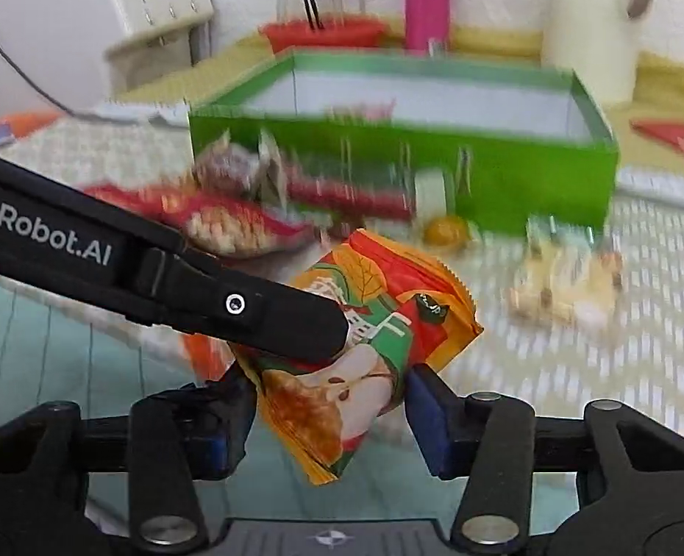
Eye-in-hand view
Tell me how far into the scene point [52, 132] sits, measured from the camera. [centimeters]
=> Its depth is about 53.9 cm.
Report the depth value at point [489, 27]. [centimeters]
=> 71.1 cm from the camera.
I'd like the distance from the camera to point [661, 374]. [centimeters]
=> 22.2 cm or so.
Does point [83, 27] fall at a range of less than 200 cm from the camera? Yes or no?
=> yes
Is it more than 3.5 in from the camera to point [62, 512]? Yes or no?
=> no
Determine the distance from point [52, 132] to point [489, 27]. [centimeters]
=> It comes to 60.1 cm.
